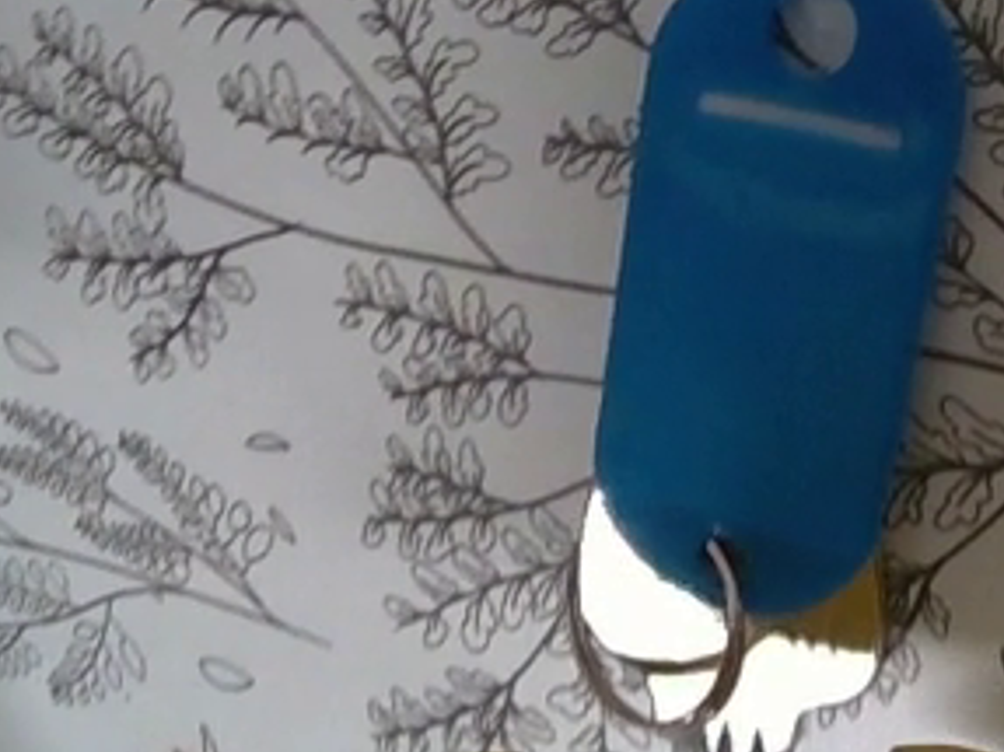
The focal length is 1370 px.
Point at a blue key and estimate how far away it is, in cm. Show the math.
Location: (764, 295)
Edges: (624, 249), (931, 300)
Apparent span = √((931 - 624)² + (300 - 249)²) = 311 px
Actual span ≈ 2.2 cm
Depth = focal length · actual span / apparent span = 1370 · 2.2 / 311 = 9.7 cm
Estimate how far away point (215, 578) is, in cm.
13.2
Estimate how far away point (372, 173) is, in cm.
11.1
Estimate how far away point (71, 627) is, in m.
0.14
